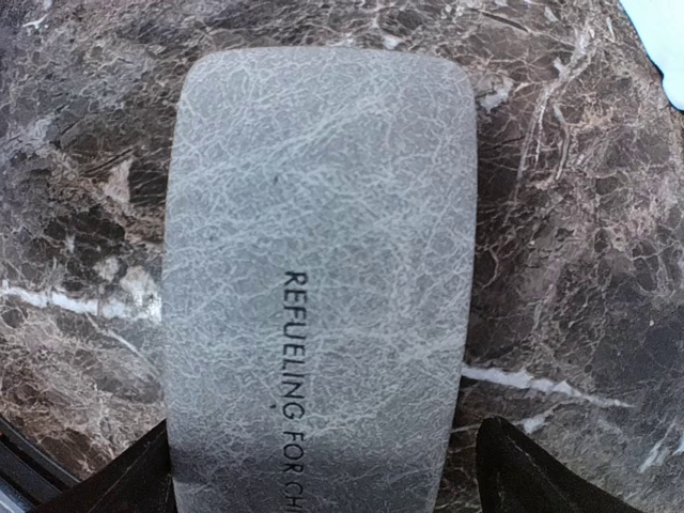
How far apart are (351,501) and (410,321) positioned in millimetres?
45

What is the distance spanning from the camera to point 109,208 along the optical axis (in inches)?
4.23

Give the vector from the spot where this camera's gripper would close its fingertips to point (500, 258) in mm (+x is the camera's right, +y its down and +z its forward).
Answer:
(50, -52, 9)

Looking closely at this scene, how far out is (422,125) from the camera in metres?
0.068

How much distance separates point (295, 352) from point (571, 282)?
9.1cm

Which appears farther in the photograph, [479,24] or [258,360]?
[479,24]

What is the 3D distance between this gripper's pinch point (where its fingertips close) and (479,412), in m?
0.048

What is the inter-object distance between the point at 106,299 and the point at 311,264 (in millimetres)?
84

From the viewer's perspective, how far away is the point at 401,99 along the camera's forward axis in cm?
6.8

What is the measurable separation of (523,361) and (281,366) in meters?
0.079

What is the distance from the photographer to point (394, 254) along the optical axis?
0.069 metres

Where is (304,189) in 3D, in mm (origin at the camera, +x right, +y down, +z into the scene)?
(-5, -13, 70)

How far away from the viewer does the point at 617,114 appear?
0.098m

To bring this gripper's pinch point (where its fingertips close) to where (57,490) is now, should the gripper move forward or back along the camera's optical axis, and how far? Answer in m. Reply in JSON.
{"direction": "forward", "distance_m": 0.020}

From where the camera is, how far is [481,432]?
9.4 cm

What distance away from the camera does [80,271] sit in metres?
0.109

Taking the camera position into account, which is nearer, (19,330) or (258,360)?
(258,360)

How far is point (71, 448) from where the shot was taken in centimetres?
11.2

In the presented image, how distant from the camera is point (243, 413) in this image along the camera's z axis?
2.81 inches

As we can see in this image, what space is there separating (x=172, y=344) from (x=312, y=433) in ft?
0.115

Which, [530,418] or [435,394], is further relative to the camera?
[530,418]

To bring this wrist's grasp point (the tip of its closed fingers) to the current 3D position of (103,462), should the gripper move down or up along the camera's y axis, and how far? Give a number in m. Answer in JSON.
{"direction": "down", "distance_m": 0.030}

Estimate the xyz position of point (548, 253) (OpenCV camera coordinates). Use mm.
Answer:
(68, -1, 102)

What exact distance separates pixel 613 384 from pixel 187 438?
0.458 feet

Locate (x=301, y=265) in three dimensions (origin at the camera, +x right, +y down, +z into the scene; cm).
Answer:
(-0.6, 0.2, 7.0)
